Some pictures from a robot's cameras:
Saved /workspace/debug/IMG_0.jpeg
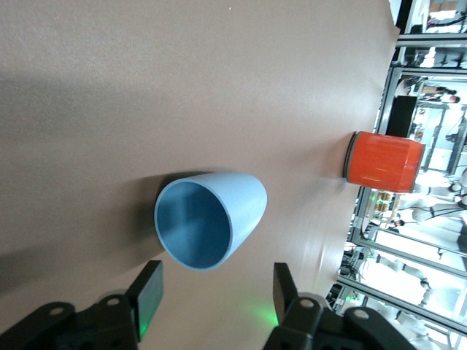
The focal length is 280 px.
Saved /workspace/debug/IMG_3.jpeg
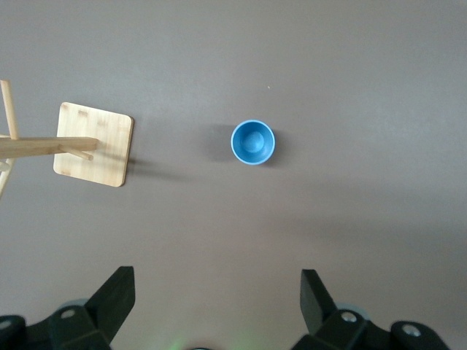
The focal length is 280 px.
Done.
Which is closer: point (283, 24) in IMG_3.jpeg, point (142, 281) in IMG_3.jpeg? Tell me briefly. Point (283, 24) in IMG_3.jpeg sits closer.
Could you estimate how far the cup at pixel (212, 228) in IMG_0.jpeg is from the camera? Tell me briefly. I'd say 28.6 centimeters.
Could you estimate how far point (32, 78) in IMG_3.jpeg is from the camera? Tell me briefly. It's roughly 61.1 centimeters from the lens.
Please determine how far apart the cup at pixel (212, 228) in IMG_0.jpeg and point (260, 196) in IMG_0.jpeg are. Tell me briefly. I'd say 5.9 centimeters.
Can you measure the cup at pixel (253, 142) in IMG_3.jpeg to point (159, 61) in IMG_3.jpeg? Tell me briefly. Roughly 26.2 centimeters.
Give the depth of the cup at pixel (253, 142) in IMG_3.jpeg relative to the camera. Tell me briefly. The camera is 58.8 centimeters from the cup at pixel (253, 142) in IMG_3.jpeg.
